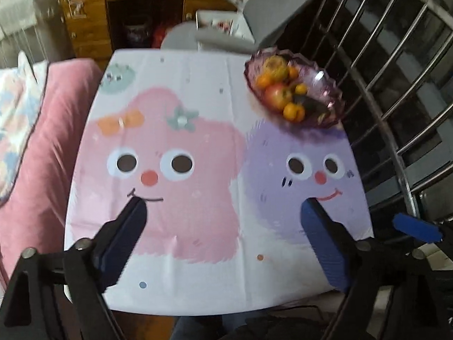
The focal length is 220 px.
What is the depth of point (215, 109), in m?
0.514
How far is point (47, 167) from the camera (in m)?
0.500
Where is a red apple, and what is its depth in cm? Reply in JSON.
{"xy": [278, 95], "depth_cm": 47.1}
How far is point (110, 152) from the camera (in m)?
0.413
